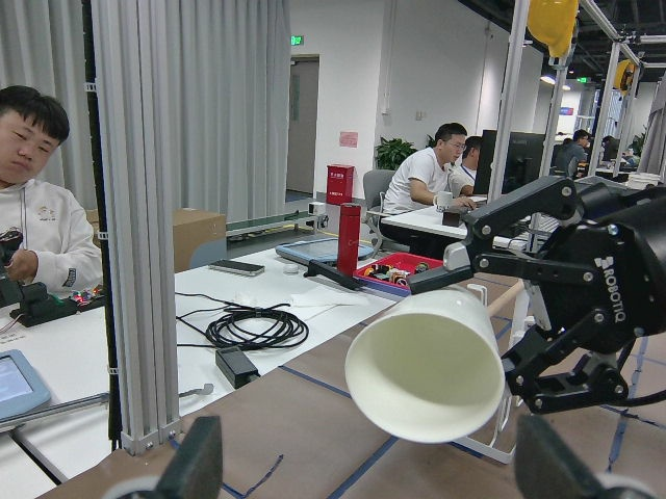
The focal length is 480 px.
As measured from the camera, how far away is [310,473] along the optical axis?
557mm

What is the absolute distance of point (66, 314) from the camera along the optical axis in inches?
43.13

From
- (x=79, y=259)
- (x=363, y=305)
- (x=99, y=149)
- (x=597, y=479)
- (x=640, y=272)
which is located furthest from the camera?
(x=79, y=259)

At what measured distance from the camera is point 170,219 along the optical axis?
537 millimetres

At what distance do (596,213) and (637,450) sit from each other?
0.508 metres

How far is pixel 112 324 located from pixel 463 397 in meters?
0.395

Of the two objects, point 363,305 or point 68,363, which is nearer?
point 68,363

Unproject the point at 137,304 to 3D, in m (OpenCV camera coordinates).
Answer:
(-0.214, 0.059, 0.517)

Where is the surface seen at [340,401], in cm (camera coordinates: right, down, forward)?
(0.5, 22.3, 70.2)

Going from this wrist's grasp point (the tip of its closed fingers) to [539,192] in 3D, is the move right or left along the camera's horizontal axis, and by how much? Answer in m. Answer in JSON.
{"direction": "right", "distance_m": 0.111}

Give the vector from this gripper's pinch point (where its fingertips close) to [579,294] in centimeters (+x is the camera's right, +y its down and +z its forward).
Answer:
(13.8, -3.0, 13.8)

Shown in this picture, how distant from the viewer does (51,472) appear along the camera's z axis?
0.631m

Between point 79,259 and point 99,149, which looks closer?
point 99,149

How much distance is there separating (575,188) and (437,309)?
0.375 ft

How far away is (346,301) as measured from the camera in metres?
1.283

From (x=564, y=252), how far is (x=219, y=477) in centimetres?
24.5

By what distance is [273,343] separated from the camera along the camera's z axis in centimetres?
101.5

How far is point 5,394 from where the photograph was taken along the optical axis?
733 millimetres

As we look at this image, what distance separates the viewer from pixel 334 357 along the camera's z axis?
0.831 metres

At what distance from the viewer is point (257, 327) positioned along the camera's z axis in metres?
1.090

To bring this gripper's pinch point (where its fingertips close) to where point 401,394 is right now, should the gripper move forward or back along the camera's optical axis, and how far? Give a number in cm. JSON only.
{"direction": "forward", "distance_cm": 15.6}

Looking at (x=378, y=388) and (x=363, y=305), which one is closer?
(x=378, y=388)

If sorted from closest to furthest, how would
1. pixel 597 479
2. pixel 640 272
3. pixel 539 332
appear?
pixel 597 479 → pixel 640 272 → pixel 539 332

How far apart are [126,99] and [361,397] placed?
36.0 centimetres

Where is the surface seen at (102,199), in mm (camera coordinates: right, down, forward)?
(-239, -51, 490)

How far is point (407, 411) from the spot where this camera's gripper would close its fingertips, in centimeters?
16.1

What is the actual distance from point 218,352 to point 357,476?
1.458ft
